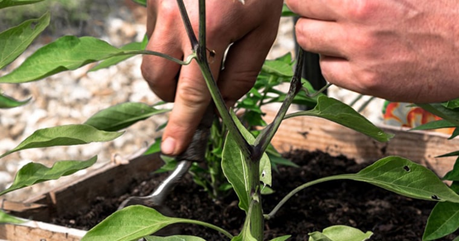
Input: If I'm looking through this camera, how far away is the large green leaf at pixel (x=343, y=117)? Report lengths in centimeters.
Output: Maybe 111.3 centimeters.
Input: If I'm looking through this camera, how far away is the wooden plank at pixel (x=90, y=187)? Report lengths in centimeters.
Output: Maybe 161.8 centimeters.
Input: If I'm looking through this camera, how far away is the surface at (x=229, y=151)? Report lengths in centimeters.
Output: Maybe 117.8 centimeters.
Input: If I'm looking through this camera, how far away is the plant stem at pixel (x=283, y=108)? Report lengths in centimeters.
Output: Maybe 111.3 centimeters.
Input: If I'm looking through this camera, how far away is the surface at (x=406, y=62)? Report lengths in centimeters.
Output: Maybe 106.1 centimeters.
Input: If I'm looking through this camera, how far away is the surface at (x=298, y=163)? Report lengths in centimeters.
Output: Maybe 172.3 centimeters.
